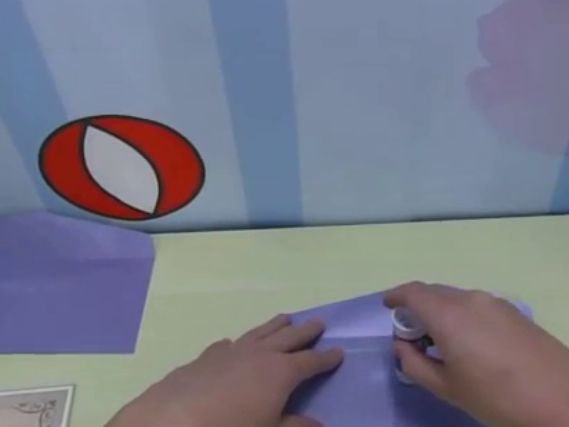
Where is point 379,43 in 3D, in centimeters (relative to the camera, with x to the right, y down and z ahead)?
(7.1, -14.1, 52.8)

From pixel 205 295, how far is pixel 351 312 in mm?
130

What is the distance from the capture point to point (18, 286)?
0.630 m

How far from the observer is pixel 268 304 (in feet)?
2.067

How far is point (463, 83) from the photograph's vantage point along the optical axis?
0.561 metres

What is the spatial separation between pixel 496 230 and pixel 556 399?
0.287 metres

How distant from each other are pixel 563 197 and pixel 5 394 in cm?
52.2

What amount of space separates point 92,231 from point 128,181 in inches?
2.58

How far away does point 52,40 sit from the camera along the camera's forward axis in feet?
1.713

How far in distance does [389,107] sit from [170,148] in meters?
0.191

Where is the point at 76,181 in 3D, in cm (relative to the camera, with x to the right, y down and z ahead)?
(-18.6, -3.1, 64.3)

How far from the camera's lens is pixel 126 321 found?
2.028ft

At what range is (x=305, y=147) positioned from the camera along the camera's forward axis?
61.2cm

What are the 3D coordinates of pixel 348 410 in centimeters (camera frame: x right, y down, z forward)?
(5.0, 16.6, 55.3)

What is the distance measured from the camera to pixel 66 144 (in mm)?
611

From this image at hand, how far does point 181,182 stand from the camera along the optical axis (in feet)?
2.133

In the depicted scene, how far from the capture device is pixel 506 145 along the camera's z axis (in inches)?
24.26

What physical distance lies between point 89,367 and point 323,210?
258 mm
